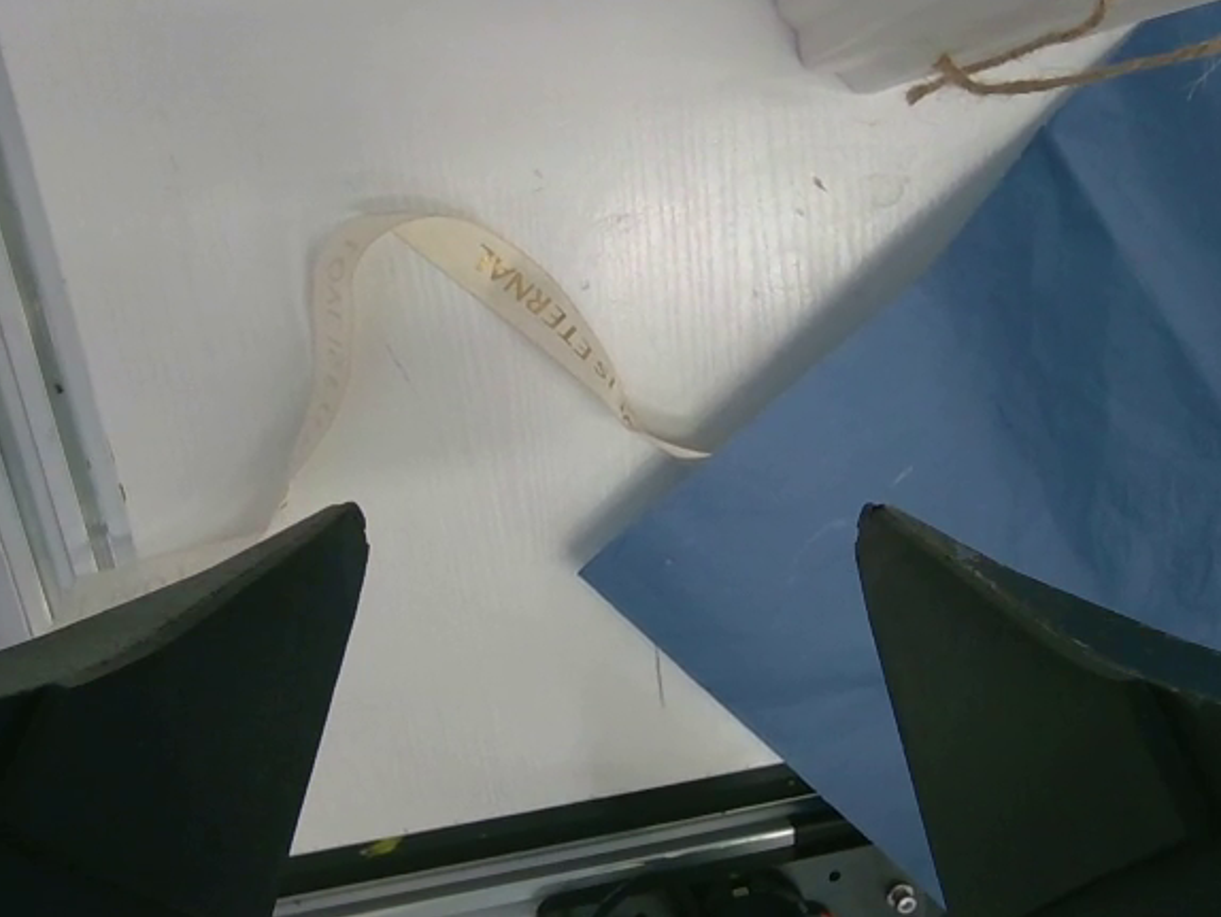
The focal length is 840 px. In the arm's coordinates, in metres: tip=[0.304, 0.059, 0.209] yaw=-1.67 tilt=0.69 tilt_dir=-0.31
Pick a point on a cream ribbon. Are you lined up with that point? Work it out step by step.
Cream ribbon: pixel (481, 264)
Spot straight below the gripper: (532, 369)
Gap right in the image ≈ -0.018 m
Gap up in the image ≈ 0.041 m
Image right, in the arm's axes = (cos(yaw), sin(yaw)) = (cos(-1.67), sin(-1.67)) = (-0.099, -0.995)
Image up, in the arm's axes = (-sin(yaw), cos(yaw)) = (0.995, -0.099)
Move = gap right × image right + gap up × image up = -0.018 × (-0.099, -0.995) + 0.041 × (0.995, -0.099) = (0.043, 0.014) m
Goal = tip + move = (0.304, 0.059) + (0.043, 0.014) = (0.347, 0.073) m
Length of the move = √(0.043² + 0.014²) = 0.045 m
Lined up (within 0.02 m)? 0.045 ≥ 0.02, so no
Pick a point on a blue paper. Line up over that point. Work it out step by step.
Blue paper: pixel (1073, 394)
Spot straight below the gripper: (532, 369)
Gap right in the image ≈ 0.242 m
Gap up in the image ≈ -0.017 m
Image right, in the arm's axes = (cos(yaw), sin(yaw)) = (cos(-1.67), sin(-1.67)) = (-0.099, -0.995)
Image up, in the arm's axes = (-sin(yaw), cos(yaw)) = (0.995, -0.099)
Move = gap right × image right + gap up × image up = 0.242 × (-0.099, -0.995) + (-0.017) × (0.995, -0.099) = (-0.041, -0.239) m
Goal = tip + move = (0.304, 0.059) + (-0.041, -0.239) = (0.263, -0.180) m
Length of the move = √((-0.041)² + (-0.239)²) = 0.242 m
Already lined up (within 0.02 m)? 0.242 ≥ 0.02, so no
